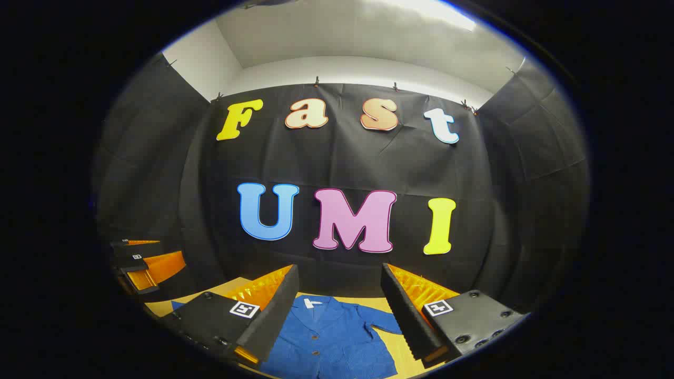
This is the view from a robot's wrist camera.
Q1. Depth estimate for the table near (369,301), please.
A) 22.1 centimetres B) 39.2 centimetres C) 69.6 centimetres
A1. C

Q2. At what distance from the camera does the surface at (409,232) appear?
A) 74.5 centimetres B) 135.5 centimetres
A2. A

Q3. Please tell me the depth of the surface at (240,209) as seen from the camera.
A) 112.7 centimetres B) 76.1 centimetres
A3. B

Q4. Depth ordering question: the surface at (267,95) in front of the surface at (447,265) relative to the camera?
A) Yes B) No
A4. B

